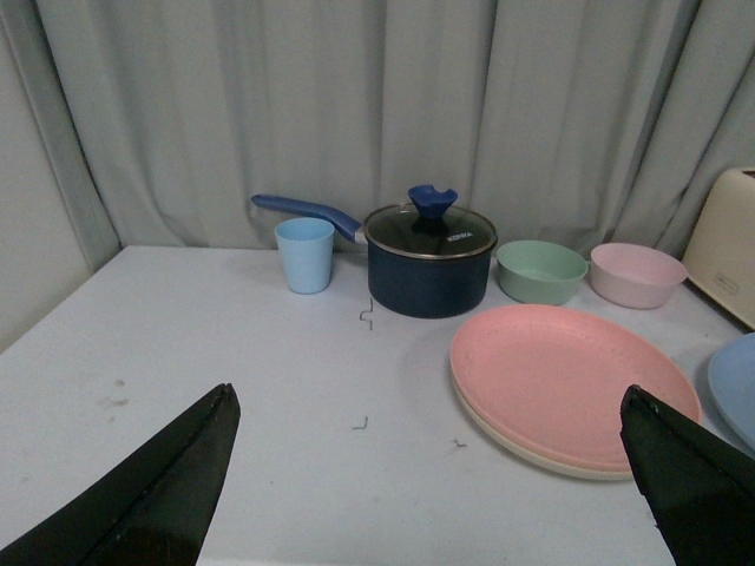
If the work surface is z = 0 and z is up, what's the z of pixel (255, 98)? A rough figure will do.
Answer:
roughly 23 cm
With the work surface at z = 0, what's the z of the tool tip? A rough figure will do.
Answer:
roughly 26 cm
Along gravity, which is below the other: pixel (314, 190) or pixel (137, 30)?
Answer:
pixel (314, 190)
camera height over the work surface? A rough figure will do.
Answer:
roughly 33 cm
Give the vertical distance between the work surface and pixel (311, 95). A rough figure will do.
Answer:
roughly 24 cm
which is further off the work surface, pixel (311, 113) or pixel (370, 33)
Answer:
pixel (370, 33)
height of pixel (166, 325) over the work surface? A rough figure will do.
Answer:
roughly 0 cm
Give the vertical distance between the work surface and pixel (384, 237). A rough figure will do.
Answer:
roughly 9 cm
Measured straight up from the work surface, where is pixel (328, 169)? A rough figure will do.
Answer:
roughly 14 cm
